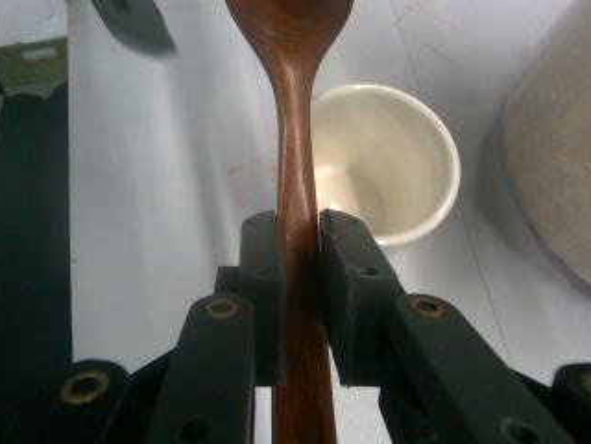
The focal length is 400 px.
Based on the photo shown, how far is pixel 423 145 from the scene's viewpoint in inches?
6.25

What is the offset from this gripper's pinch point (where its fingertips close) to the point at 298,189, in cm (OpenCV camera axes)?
(0.1, -1.4, -1.4)

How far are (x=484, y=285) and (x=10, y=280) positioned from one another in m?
0.279

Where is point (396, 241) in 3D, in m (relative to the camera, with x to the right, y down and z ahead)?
(0.033, 0.006, 0.134)

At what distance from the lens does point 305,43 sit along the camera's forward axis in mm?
114

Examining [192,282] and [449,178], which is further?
[192,282]

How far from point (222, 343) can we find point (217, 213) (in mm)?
148

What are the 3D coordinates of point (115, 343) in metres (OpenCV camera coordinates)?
(-0.084, 0.057, 0.181)

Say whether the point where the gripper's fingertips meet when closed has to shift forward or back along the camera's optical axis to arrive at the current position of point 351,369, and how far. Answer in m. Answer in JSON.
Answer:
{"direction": "back", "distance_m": 0.036}

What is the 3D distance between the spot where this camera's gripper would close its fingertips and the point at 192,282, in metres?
0.097

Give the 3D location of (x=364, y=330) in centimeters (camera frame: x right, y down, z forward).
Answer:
(1.3, 2.0, 7.5)

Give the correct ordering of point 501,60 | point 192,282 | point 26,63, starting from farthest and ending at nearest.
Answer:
point 26,63, point 501,60, point 192,282

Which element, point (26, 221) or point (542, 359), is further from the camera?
point (26, 221)

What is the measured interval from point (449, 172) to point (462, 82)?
0.124 meters

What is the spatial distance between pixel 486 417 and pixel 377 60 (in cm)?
22.9

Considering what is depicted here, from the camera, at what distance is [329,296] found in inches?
3.37

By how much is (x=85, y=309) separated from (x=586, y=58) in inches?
9.14

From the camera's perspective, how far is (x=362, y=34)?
9.76 inches

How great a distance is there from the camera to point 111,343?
181 millimetres

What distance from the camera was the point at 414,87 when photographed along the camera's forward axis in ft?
0.785

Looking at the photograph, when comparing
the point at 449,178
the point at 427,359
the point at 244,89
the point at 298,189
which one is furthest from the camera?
the point at 244,89

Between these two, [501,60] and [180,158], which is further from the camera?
[501,60]

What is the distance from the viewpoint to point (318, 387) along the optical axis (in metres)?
0.086

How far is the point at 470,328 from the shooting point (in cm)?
6.6

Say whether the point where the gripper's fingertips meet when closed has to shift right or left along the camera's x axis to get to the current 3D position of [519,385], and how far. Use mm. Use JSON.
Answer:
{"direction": "right", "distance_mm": 30}

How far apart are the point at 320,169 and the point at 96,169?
0.118 metres

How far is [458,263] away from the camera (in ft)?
0.680
